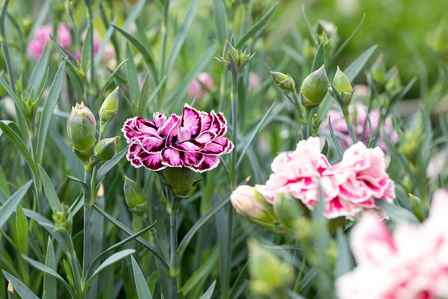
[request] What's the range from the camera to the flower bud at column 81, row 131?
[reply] The camera is separated from the flower bud at column 81, row 131 by 9.5 in.
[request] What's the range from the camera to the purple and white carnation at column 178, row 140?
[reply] The camera is separated from the purple and white carnation at column 178, row 140 by 10.4 in.
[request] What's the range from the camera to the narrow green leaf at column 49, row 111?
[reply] The camera is separated from the narrow green leaf at column 49, row 111 by 11.2 in.
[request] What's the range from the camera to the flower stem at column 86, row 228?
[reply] The camera is separated from the flower stem at column 86, row 228 by 10.2 in.
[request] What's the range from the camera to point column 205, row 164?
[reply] The camera is separated from point column 205, row 164 by 10.3 in.
